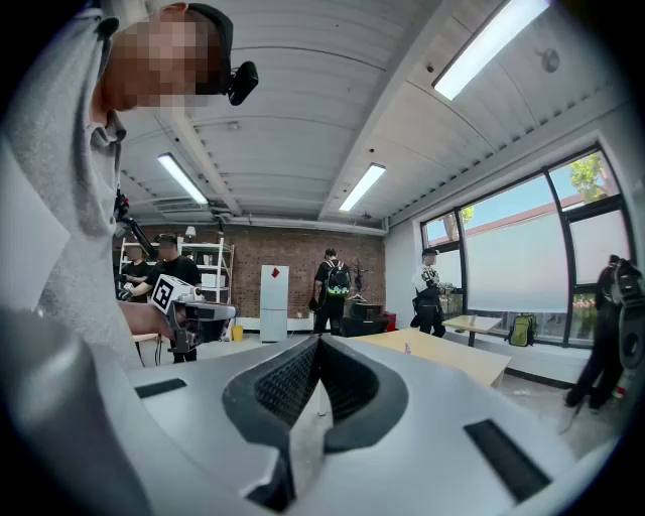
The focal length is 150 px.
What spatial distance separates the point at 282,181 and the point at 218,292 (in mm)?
2274

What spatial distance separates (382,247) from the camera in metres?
4.011

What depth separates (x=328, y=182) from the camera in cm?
239.8

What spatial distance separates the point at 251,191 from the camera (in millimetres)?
2612

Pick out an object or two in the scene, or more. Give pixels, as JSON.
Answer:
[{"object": "bottle", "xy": [406, 348]}]

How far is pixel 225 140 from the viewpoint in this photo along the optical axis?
1396mm

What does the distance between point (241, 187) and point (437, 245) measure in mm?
3982

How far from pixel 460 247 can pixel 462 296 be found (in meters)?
0.865

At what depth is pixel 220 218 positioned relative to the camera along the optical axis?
2.894m

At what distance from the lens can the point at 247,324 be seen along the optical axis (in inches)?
118.99

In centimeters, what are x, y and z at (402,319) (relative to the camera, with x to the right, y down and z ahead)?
(187.9, 135.3, 316.4)

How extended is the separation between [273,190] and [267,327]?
252.9 cm

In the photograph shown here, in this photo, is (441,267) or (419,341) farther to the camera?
(441,267)

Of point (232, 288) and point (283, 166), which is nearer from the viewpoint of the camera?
point (283, 166)

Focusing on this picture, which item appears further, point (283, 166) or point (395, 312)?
point (395, 312)

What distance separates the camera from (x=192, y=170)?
1.759m

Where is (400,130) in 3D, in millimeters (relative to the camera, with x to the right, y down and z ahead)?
(878, -1453, 1270)

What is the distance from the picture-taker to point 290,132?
55.49 inches
